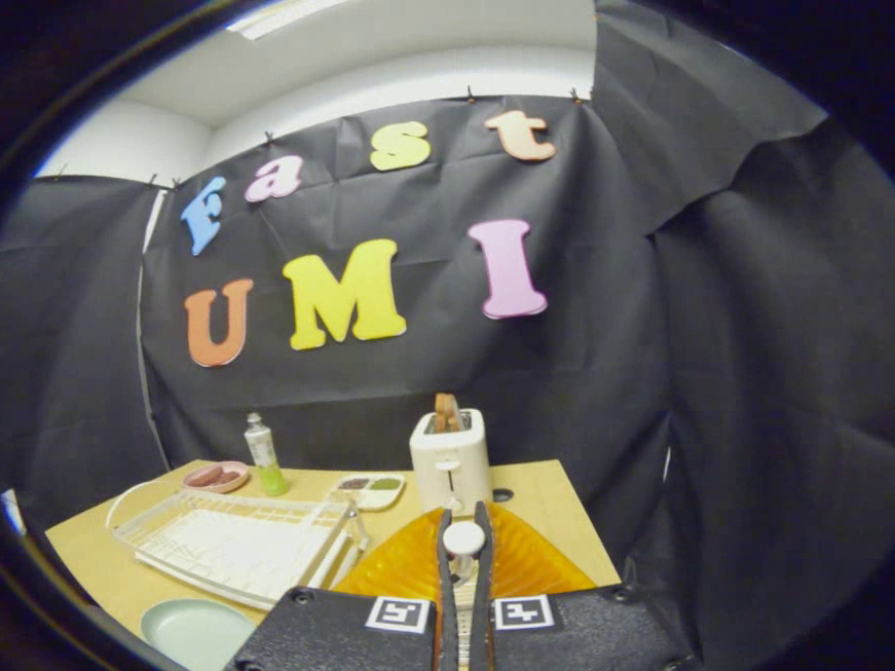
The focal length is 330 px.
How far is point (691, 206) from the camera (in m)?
0.487
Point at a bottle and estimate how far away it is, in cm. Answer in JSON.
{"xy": [257, 433], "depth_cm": 59.4}
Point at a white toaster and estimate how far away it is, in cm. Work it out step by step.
Location: (449, 453)
Edge pixels: (413, 468), (487, 459)
Span in the image = √((487 - 413)² + (468 - 459)²) = 75 px
Real span ≈ 11.7 cm
Distance from the camera = focal length × real span / span in the image = 330 × 11.7 / 75 = 51.5 cm
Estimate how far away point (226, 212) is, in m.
0.768
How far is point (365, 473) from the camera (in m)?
0.724
